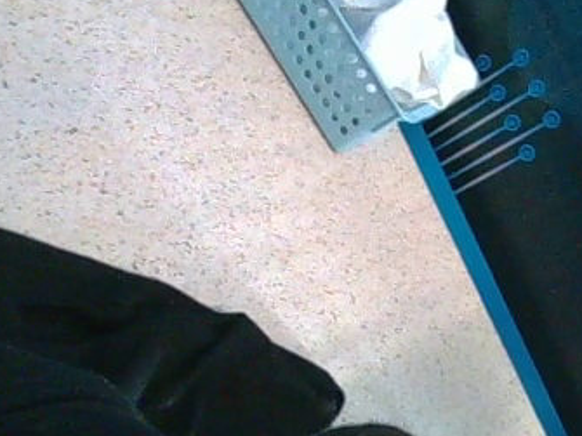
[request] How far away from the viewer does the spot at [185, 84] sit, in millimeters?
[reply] Roughly 539 millimeters from the viewpoint.
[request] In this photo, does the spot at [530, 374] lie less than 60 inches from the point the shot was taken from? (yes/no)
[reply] Yes
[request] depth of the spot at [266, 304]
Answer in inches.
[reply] I'd say 19.4 inches.
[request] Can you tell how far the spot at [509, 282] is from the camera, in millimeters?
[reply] I'd say 749 millimeters.
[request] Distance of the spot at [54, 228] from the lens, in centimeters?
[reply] That's 40.6 centimeters.
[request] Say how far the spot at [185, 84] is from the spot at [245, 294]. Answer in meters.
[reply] Straight line: 0.174 meters.
